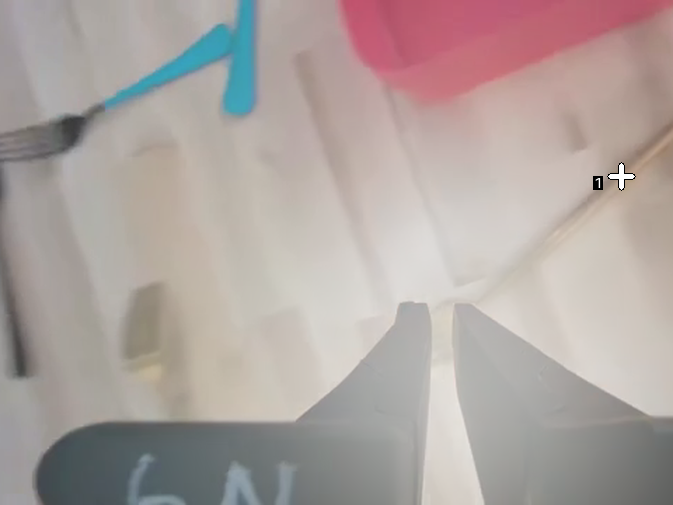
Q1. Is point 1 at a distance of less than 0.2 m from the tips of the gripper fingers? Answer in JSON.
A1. {"answer": true}

